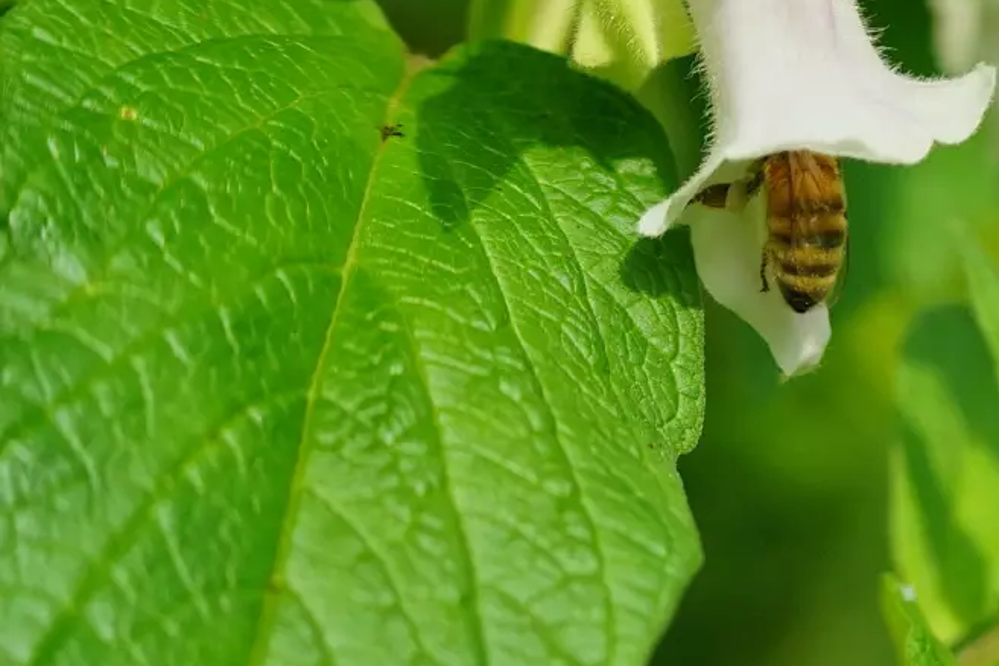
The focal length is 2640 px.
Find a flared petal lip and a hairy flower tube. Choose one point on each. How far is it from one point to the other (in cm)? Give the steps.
Flared petal lip: at (823, 145), depth ≈ 13.5 cm
Hairy flower tube: at (780, 34), depth ≈ 14.0 cm
Gap across the image ≈ 0.6 cm
Depth gap = 14.0 - 13.5 = 0.5 cm
Total distance = √(gap across the image² + depth gap²) = √(0.6² + 0.5²) = 0.8 cm
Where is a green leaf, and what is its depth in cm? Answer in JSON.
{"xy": [952, 475], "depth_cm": 18.3}
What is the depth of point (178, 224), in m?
0.126
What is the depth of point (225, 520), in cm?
11.7
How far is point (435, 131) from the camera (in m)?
0.139
